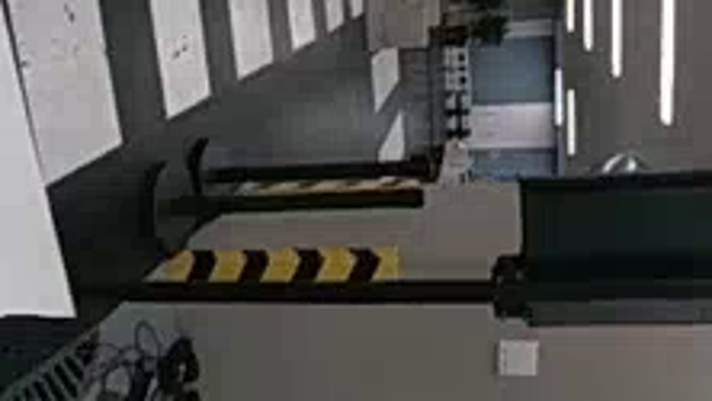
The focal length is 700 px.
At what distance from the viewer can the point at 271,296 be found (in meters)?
1.53

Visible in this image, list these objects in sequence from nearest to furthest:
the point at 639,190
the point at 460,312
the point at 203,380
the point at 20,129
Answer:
the point at 20,129, the point at 639,190, the point at 460,312, the point at 203,380

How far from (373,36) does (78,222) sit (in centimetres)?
484.4

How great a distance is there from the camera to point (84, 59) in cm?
191.7

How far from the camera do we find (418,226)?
2474 millimetres

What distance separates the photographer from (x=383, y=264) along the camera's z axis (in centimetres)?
231.6

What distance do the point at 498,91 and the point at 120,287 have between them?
12891 millimetres

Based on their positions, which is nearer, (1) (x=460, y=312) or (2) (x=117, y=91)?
(2) (x=117, y=91)

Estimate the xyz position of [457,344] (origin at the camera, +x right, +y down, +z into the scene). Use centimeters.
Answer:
(32.8, 46.5, 233.3)

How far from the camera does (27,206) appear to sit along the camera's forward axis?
551 millimetres

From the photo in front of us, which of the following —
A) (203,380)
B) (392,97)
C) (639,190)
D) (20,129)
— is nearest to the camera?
(20,129)

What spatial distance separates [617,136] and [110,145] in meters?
7.38

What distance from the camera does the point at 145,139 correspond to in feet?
7.46

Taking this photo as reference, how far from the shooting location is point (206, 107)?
9.069 feet

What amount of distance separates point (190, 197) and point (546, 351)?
126.9 cm

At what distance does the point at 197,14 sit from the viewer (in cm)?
266.1

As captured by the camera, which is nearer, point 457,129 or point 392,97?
point 392,97

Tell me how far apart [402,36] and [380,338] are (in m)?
4.47

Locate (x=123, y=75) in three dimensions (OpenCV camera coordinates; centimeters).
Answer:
(-72.2, -38.9, 212.8)

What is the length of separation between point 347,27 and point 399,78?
2.83 meters

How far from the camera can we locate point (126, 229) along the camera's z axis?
2161 millimetres

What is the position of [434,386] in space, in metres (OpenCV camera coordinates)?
(0.259, 0.611, 2.389)

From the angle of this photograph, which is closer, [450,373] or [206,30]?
[450,373]
